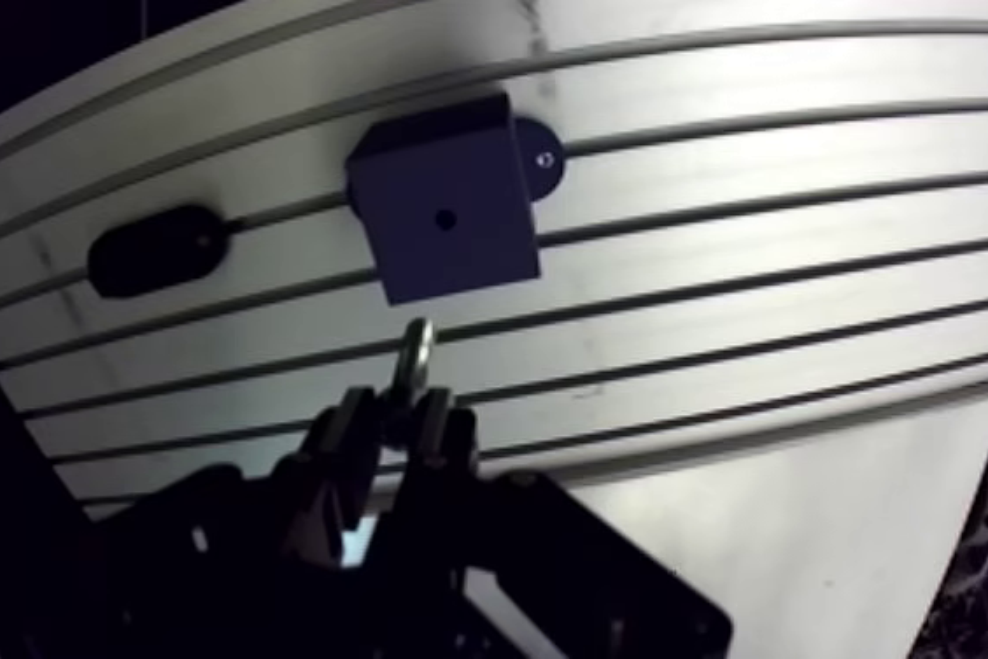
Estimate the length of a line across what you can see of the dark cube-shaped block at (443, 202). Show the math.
True size ≈ 7.6 cm
Endpoints: (361, 220), (527, 184)
Apparent size = √((527 − 361)² + (220 − 184)²) = 170 px
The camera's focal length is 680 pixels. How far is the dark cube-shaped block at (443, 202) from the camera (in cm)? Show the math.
Distance = focal length × true size ÷ apparent size = 680 × 7.6 ÷ 170 = 30.4 cm
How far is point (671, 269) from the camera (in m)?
0.388
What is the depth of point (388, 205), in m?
0.291
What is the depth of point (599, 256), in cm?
38.4
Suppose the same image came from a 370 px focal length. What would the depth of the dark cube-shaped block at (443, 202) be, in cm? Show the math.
Distance = focal length × true size ÷ apparent size = 370 × 7.6 ÷ 170 = 16.5 cm
